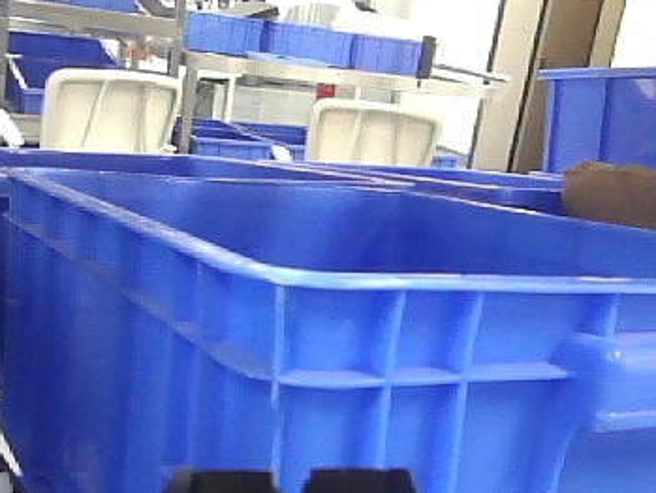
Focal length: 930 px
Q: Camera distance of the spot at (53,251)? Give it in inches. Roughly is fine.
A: 18 in.
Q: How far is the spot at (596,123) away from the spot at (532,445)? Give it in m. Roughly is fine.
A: 1.10 m.
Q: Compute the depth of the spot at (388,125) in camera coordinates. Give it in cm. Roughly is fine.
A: 263 cm.
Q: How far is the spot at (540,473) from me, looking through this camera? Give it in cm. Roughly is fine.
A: 30 cm.
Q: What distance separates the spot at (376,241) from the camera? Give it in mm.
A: 740 mm.
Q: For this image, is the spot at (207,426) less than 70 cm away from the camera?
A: Yes.
